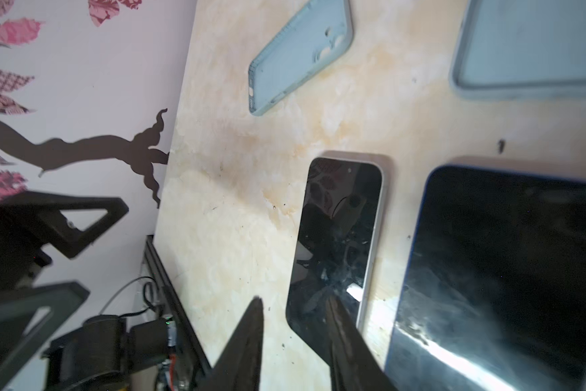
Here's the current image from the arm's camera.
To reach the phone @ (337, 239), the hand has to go right.
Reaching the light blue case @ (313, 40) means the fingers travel 2 centimeters to the right, 11 centimeters up and 20 centimeters forward.
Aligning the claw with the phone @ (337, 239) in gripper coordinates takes 3 centimeters to the right and 3 centimeters down.
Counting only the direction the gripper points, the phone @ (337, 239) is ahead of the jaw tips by 8 centimeters.
